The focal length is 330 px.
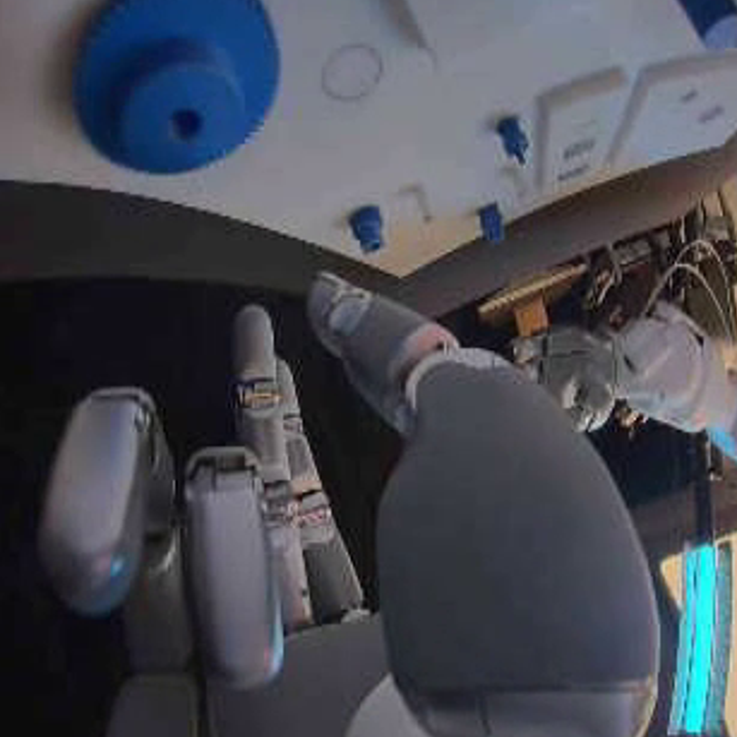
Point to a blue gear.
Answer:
(176, 68)

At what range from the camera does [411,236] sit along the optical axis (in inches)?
10.94

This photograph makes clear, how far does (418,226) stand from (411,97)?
5.44 inches

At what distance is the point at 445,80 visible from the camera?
0.123m

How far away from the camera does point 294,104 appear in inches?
4.45

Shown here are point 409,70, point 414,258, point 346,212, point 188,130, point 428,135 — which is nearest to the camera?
point 188,130

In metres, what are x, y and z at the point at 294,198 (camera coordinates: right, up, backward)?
(-0.041, 0.077, -0.171)

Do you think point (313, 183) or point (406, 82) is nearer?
point (406, 82)

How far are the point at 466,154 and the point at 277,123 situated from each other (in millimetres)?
119

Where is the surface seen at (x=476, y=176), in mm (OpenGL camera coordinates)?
(75, 111, -211)

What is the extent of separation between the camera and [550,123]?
0.503 feet

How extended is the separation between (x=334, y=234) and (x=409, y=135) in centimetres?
8.7

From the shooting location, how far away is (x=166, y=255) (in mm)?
178

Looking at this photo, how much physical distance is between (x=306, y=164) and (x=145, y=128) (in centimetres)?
8.8

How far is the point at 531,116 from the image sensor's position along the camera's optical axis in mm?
156

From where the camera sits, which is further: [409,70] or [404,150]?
[404,150]

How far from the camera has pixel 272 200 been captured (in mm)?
165

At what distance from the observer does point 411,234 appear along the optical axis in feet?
0.893
